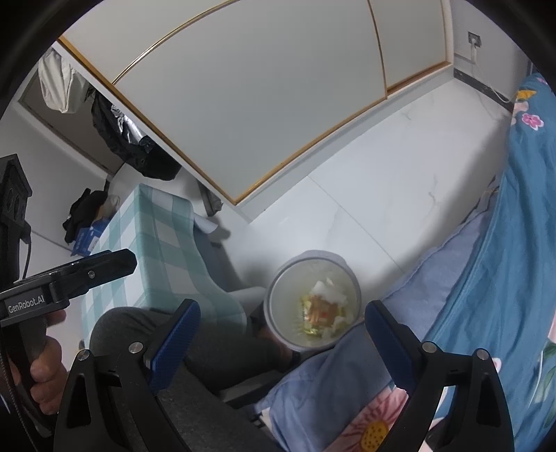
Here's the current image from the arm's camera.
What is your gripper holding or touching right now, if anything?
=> Your gripper isn't holding or touching anything.
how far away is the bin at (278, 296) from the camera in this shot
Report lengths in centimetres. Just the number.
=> 48.6
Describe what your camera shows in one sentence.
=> A room with a pale tiled floor is seen from above, with a round bin with some rubbish in it, a bed with blue floral bedding, a table with a checked cloth, large sliding doors, and a person's hand at the left edge.
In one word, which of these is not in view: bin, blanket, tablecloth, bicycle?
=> Bicycle
